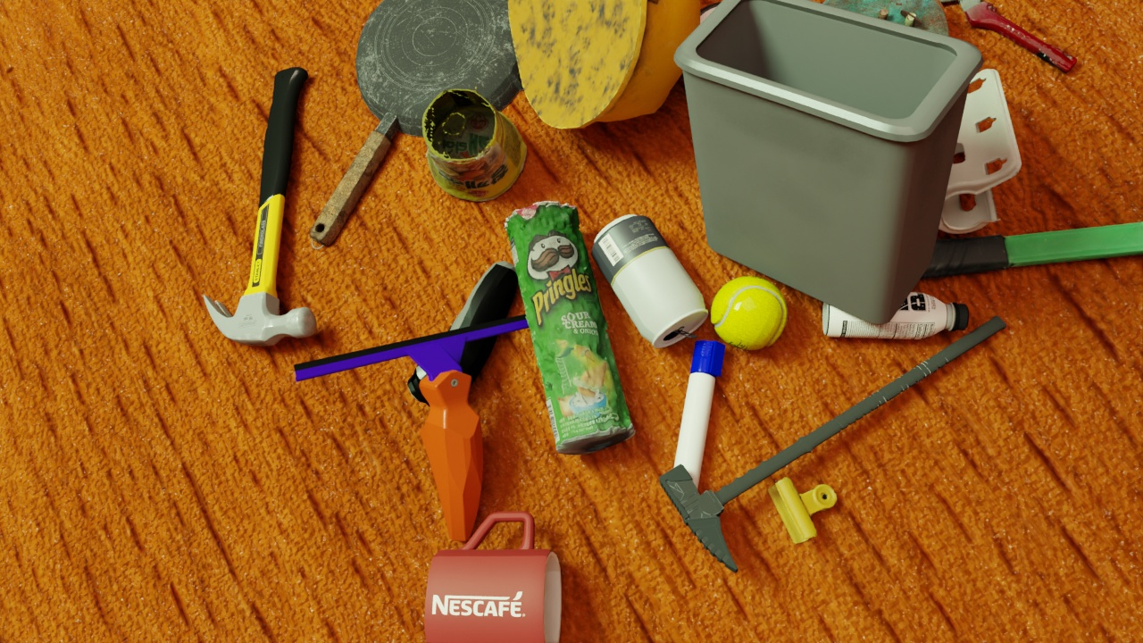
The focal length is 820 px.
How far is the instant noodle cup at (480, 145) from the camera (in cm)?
78.6
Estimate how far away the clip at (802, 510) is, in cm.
68.3
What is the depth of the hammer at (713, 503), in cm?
68.4
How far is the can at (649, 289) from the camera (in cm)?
74.3
